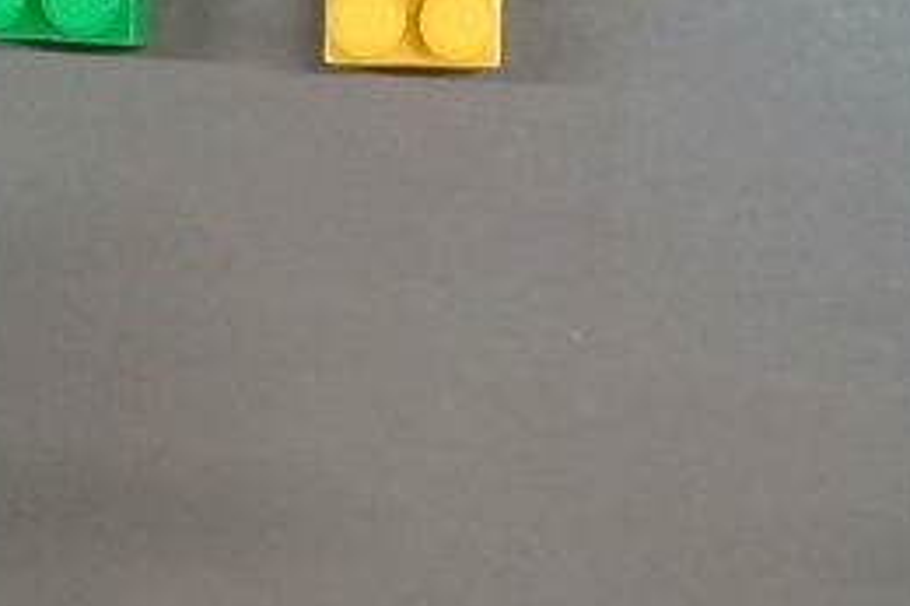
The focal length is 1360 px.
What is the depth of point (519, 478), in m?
0.565
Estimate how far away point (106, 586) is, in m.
0.578
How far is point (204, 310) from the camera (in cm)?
54.4
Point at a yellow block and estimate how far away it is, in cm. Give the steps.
Position in the image: (386, 19)
Edges: (328, 18), (499, 23)
Apparent span = sqrt((499 - 328)^2 + (23 - 18)^2) = 171 px
Real span ≈ 5.9 cm
Distance from the camera = focal length * real span / apparent span = 1360 * 5.9 / 171 = 46.9 cm
